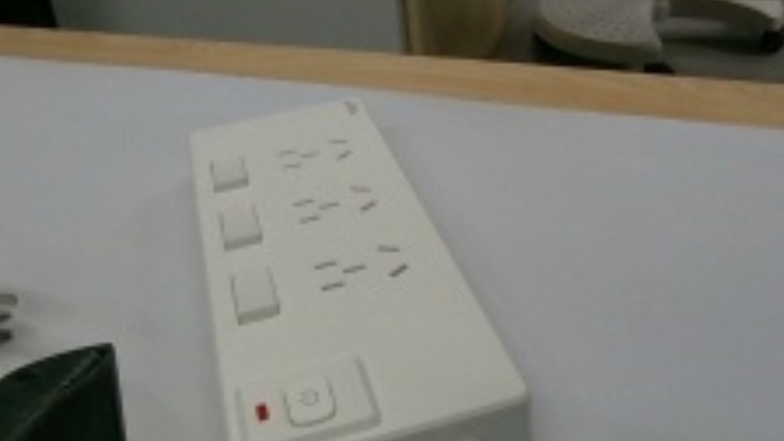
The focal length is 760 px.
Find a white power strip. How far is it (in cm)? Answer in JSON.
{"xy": [365, 369], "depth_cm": 22.8}
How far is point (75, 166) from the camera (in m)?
0.398
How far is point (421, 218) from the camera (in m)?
0.285
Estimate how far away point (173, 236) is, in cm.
33.7
